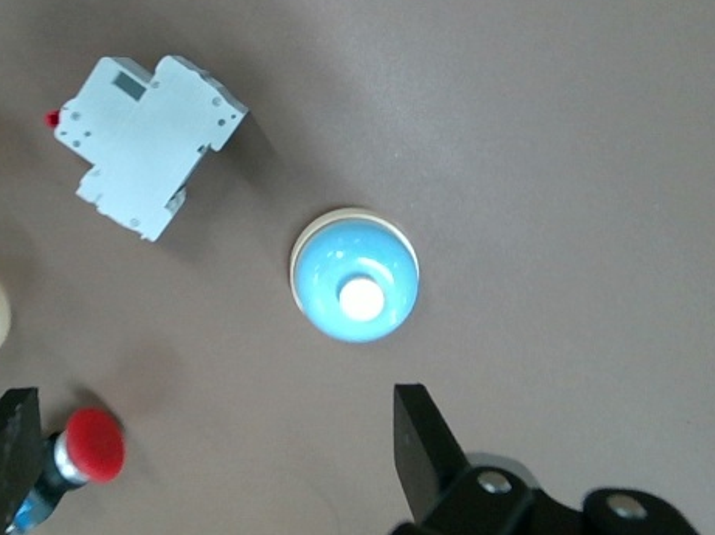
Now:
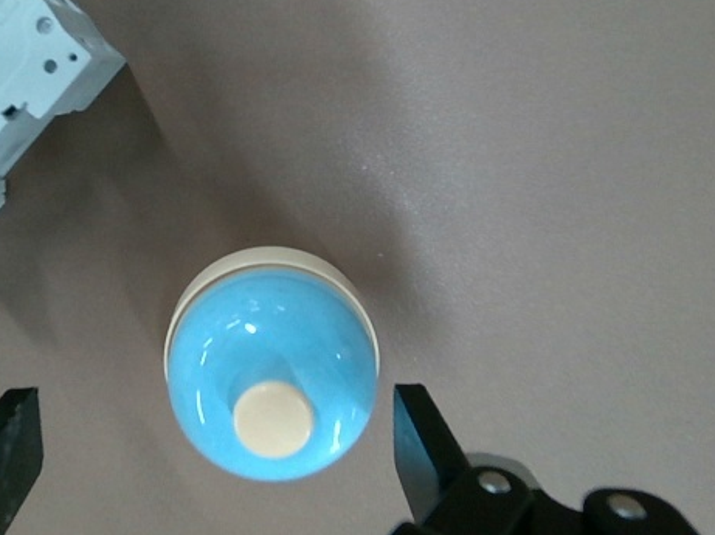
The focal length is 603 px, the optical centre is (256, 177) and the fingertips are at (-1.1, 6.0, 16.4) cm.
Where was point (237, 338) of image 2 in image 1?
[336, 259]
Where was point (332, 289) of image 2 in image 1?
[385, 228]
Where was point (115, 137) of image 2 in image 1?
[245, 153]
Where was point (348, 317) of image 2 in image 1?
[396, 243]
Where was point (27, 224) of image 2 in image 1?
[199, 210]
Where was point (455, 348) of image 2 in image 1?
[464, 257]
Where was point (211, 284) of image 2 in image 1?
[316, 232]
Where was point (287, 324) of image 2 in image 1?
[362, 249]
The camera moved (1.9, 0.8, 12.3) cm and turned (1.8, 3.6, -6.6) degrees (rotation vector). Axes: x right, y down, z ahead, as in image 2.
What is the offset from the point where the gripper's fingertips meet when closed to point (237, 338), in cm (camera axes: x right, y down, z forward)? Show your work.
Same point in image 1: (336, 259)
Lens distortion: small
Corrected for the turn = (336, 259) rotated by (-1.8, -3.6, 6.6) degrees = (287, 284)
Shift in y = 284 − 338 = -54 px
Pixels from centre = 284 − 177 = 107 px
Depth = (focal length × move down − pixels from centre × move ahead) ÷ shift = (603 × 0.8 − 107 × 12.3) ÷ (-54) = (482.4 − 1316.1) ÷ (-54) = -833.7 ÷ (-54) = 15.4 cm
Right of the camera = (x − centre x) × depth ÷ focal length = (237 − 256) × 15.4 ÷ 603 = -0.5 cm
Down from the camera = (y − centre y) × depth ÷ focal length = (338 − 177) × 15.4 ÷ 603 = 4.1 cm
Offset = (right, down, depth) − fingertips = (-0.5, 4.1, 15.4) − (-1.1, 6.0, 16.4) = (0.6, -1.9, -1.0) cm
Would closing now pinch that exact spot? no
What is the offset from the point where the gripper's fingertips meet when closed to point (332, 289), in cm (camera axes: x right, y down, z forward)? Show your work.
Same point in image 1: (385, 228)
Lens distortion: small
Corrected for the turn = (385, 228) rotated by (-1.8, -3.6, 6.6) degrees = (339, 259)
Shift in y = 259 − 289 = -30 px
Pixels from centre = 259 − 177 = 82 px
Depth = (focal length × move down − pixels from centre × move ahead) ÷ shift = (603 × 0.8 − 82 × 12.3) ÷ (-30) = (482.4 − 1008.6) ÷ (-30) = -526.2 ÷ (-30) = 17.5 cm
Right of the camera = (x − centre x) × depth ÷ focal length = (332 − 256) × 17.5 ÷ 603 = 2.2 cm
Down from the camera = (y − centre y) × depth ÷ focal length = (289 − 177) × 17.5 ÷ 603 = 3.3 cm
Offset = (right, down, depth) − fingertips = (2.2, 3.3, 17.5) − (-1.1, 6.0, 16.4) = (3.3, -2.7, 1.1) cm
Would closing now pinch that exact spot? no
